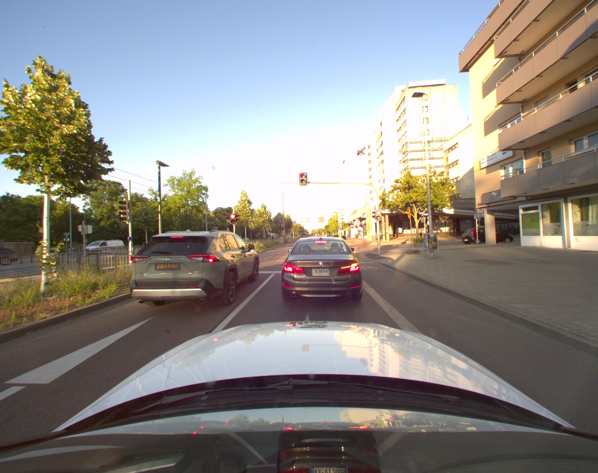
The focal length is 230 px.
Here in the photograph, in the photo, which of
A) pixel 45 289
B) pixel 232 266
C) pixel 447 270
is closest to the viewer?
pixel 232 266

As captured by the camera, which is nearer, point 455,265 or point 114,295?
point 114,295

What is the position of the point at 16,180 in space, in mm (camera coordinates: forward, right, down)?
(6295, -7426, -1448)

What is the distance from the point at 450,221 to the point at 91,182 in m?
52.8

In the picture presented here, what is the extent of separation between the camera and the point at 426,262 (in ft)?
33.4

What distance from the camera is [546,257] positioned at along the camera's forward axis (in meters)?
9.11

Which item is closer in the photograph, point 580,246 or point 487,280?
point 487,280

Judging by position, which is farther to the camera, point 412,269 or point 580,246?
point 580,246

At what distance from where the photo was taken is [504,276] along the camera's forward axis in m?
6.46

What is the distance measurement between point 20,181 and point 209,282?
20.9 feet

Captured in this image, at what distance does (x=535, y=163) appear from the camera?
1280 centimetres

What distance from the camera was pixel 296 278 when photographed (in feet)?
15.5

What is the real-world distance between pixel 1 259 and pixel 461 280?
28340mm

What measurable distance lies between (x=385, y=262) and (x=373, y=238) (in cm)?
3051

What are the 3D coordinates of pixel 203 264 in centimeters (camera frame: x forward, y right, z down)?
(450, -183, 52)

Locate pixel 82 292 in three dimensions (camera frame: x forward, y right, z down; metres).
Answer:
(5.97, -5.41, 1.38)

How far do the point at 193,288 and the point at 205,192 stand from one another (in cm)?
7549

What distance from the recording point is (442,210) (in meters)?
35.4

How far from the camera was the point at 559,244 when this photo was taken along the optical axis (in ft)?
39.4

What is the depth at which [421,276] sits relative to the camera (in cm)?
737

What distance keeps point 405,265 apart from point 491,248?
8.00 metres

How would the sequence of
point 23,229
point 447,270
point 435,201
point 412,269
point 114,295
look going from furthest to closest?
point 23,229 > point 435,201 > point 412,269 > point 447,270 > point 114,295

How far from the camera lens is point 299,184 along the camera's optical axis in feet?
54.6
